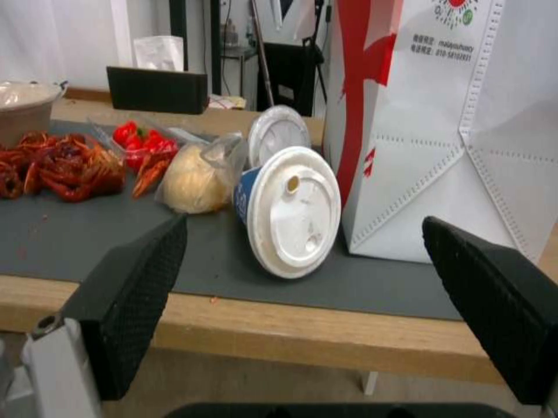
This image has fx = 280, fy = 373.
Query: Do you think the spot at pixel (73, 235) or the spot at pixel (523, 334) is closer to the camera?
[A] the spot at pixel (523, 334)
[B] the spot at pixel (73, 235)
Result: [A] the spot at pixel (523, 334)
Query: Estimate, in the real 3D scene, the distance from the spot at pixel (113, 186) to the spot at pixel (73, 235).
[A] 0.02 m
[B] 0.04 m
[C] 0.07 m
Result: [C] 0.07 m
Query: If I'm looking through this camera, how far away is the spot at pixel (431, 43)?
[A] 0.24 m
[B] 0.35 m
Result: [A] 0.24 m
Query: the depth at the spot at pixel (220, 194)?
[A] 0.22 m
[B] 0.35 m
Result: [B] 0.35 m
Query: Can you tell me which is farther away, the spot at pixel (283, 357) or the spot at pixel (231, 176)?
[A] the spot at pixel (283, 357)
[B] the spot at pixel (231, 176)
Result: [B] the spot at pixel (231, 176)
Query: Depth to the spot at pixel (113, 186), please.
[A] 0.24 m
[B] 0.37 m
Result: [B] 0.37 m
